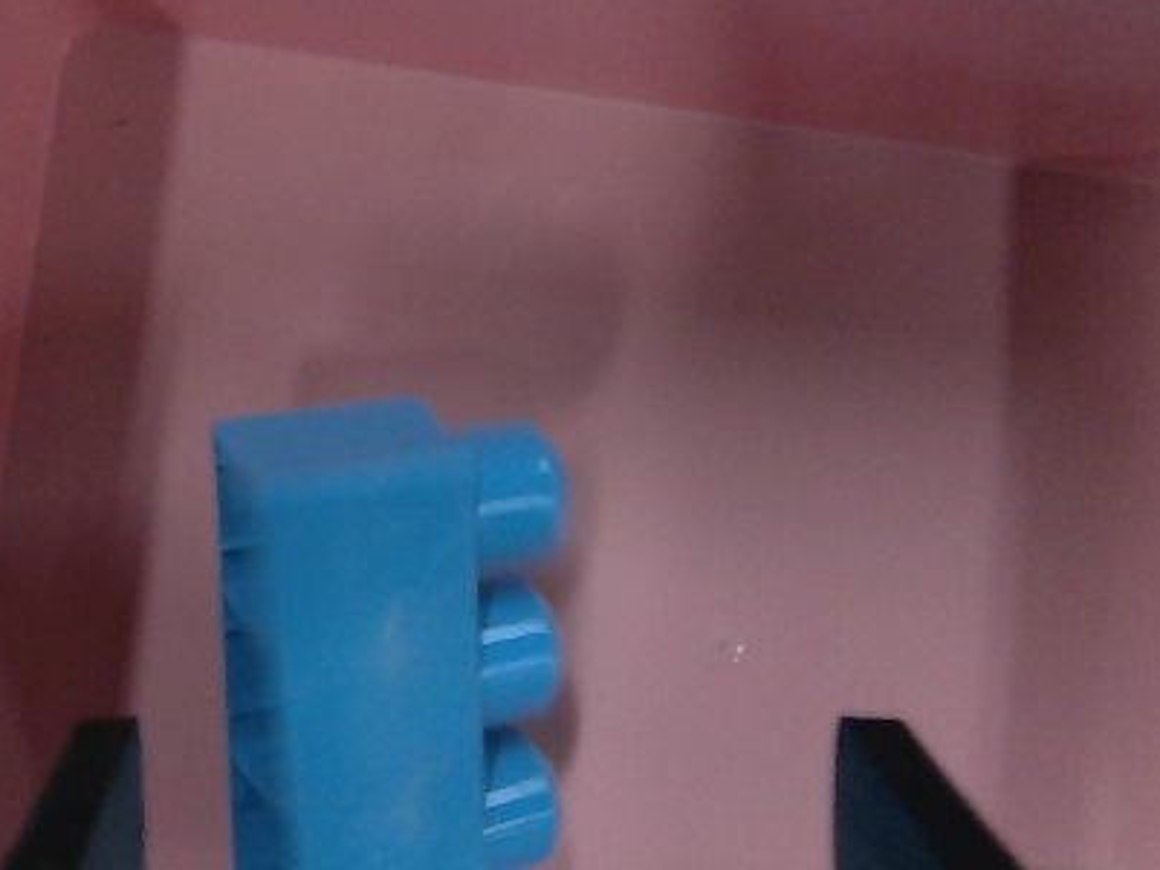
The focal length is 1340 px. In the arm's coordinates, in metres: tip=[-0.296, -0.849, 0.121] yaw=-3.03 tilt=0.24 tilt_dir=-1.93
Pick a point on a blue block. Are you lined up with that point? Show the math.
Blue block: pixel (386, 643)
Going straight down, the gripper lands at: (430, 649)
Gap right in the image ≈ -0.007 m
Gap up in the image ≈ 0.002 m
Image right, in the arm's axes = (cos(yaw), sin(yaw)) = (cos(-3.03), sin(-3.03)) = (-0.994, -0.111)
Image up, in the arm's axes = (-sin(yaw), cos(yaw)) = (0.111, -0.994)
Move = gap right · image right + gap up · image up = -0.007 · (-0.994, -0.111) + 0.002 · (0.111, -0.994) = (0.007, -0.001) m
Goal = tip + move = (-0.296, -0.849) + (0.007, -0.001) = (-0.289, -0.850) m
Distance to move = √(0.007² + (-0.001)²) = 0.007 m
Lined up (within 0.02 m)? 0.007 < 0.02, so yes
